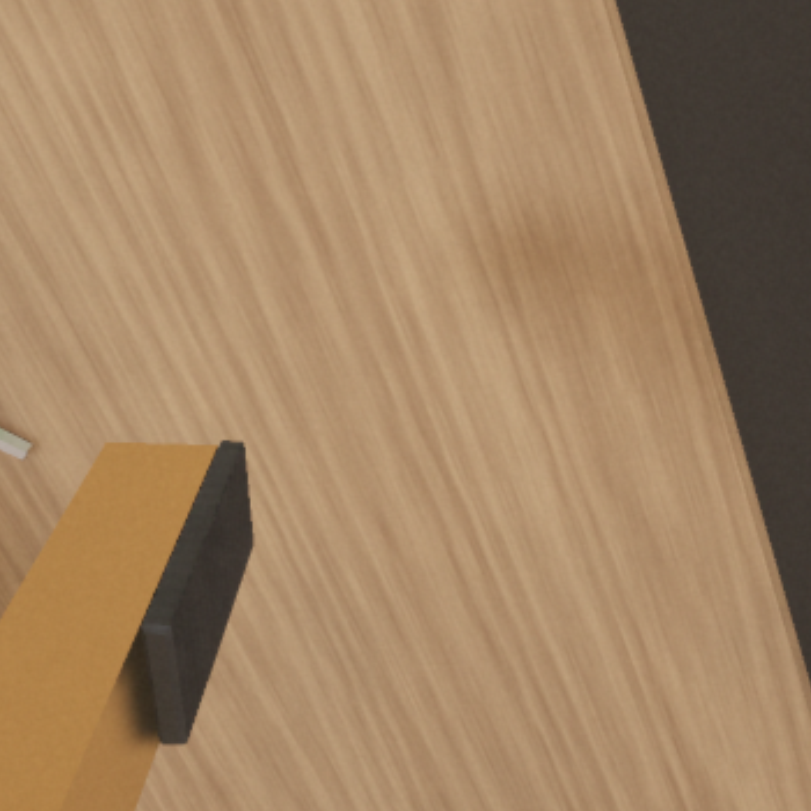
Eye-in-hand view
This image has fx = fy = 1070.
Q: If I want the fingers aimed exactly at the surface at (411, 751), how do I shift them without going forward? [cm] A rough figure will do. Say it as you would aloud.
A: Three centimetres left / twelve centimetres down.
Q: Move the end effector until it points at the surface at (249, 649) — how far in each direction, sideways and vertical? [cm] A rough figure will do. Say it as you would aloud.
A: Six centimetres left / nine centimetres down.
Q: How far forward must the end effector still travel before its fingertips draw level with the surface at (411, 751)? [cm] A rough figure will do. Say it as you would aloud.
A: Seven centimetres.
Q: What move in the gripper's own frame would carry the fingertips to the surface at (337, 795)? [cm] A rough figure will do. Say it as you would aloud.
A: Five centimetres left / fourteen centimetres down / seven centimetres forward.
